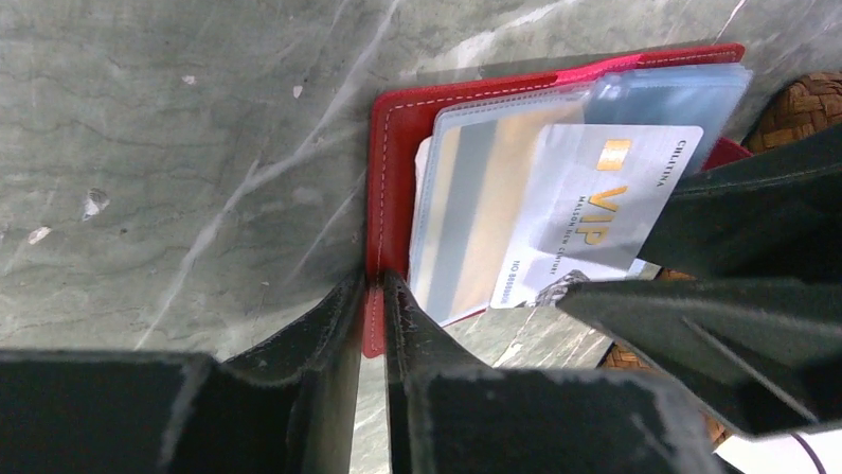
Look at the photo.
<question>Suppose you trimmed away the right half of the picture. Would most of the woven basket near (803, 110) remain?</question>
<answer>no</answer>
<question>If the woven basket near (803, 110) gets towed away from the middle of the image, which side goes first, left or right?</question>
<answer>right</answer>
